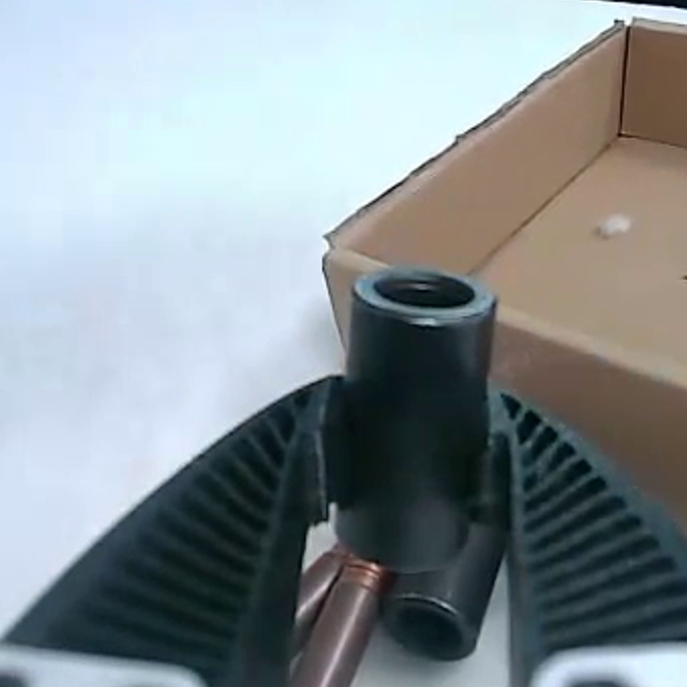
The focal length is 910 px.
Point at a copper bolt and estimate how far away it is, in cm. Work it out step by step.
Position in the image: (327, 665)
Edges: (306, 644), (357, 665)
Span in the image = √((357 - 306)² + (665 - 644)²) = 55 px
True span ≈ 1.0 cm
Distance = focal length · true span / span in the image = 910 · 1.0 / 55 = 16.5 cm
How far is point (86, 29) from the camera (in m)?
0.491
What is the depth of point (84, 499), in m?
0.216
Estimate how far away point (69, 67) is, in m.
0.446
